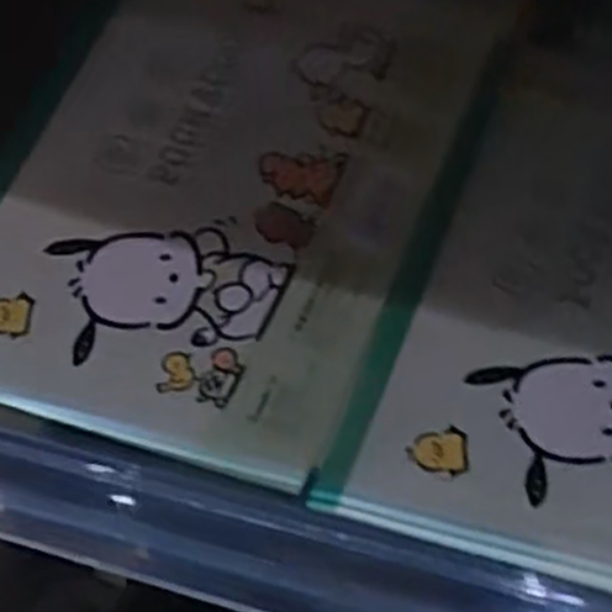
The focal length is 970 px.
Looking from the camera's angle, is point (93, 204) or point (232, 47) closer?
point (93, 204)

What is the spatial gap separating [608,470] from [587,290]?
0.08 metres

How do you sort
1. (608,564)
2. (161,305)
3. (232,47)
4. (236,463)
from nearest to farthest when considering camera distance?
(608,564), (236,463), (161,305), (232,47)

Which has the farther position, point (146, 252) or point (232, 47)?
point (232, 47)

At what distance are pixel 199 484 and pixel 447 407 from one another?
0.10 metres

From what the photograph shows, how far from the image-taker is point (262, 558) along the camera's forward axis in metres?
0.35

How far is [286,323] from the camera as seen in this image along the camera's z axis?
1.268ft

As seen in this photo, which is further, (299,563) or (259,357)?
(259,357)

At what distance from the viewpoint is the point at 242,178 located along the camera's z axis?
422 millimetres

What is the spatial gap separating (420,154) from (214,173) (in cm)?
8.9

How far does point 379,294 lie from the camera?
393 mm

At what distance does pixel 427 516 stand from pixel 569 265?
0.13 m

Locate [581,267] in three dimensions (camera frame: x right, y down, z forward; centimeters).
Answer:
(11.2, -1.5, 39.5)

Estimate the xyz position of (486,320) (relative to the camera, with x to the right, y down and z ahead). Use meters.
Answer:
(0.071, 0.006, 0.379)

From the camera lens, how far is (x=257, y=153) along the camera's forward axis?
42.9cm

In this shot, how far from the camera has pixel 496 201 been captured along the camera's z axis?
414mm

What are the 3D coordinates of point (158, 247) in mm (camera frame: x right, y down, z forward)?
(-61, -24, 410)

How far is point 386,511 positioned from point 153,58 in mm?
239

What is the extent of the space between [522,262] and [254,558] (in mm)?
160

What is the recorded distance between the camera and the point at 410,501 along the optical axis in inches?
13.20

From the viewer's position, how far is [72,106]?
0.44 metres

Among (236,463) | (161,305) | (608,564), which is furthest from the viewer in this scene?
(161,305)

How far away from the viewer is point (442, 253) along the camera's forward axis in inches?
15.82
